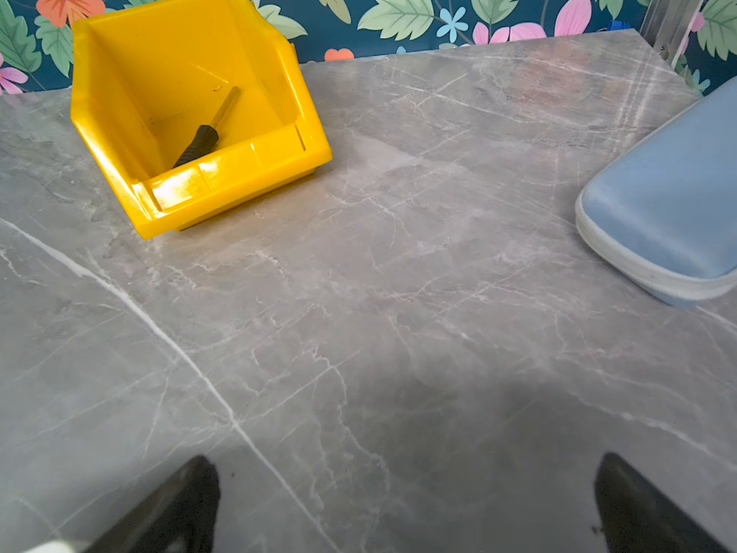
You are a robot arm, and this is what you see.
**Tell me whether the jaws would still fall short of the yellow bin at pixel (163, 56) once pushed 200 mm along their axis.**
yes

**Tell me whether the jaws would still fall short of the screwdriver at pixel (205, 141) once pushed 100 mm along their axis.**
yes

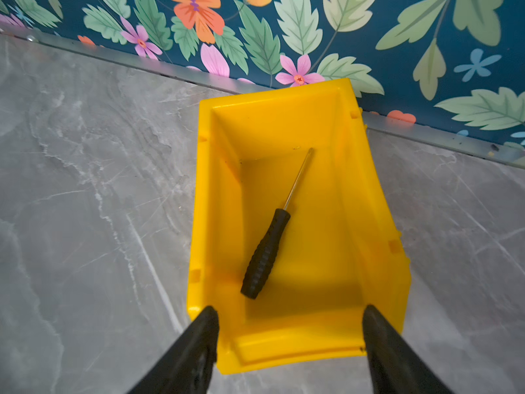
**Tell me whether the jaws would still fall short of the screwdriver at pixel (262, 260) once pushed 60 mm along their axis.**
yes

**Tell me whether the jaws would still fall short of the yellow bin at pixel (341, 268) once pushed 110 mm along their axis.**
no

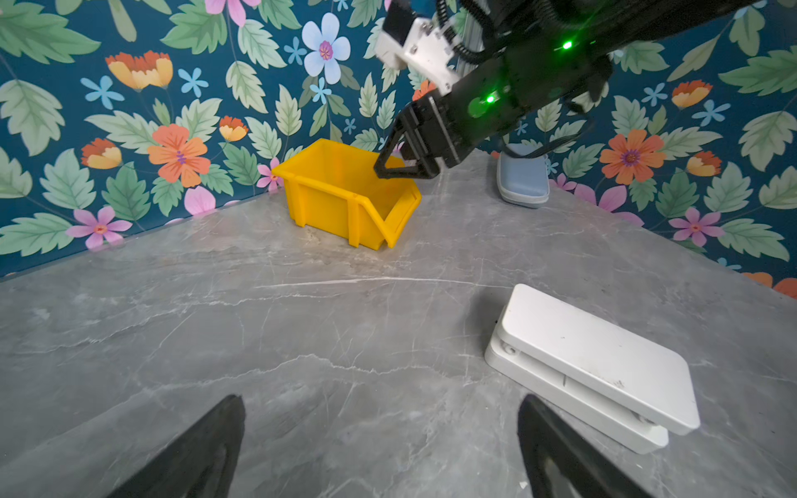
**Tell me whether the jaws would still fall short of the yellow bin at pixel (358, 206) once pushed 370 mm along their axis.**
no

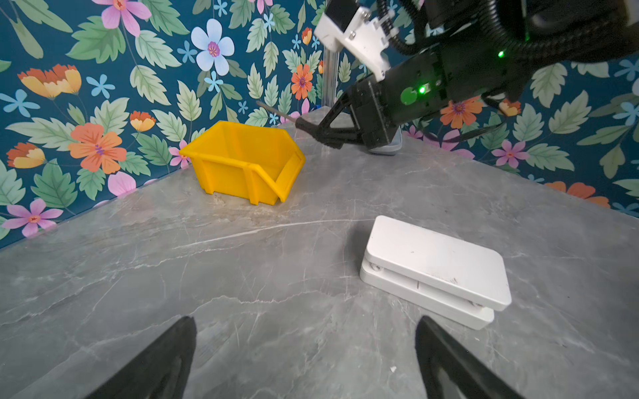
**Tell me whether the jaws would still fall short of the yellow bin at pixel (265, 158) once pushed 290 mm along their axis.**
yes

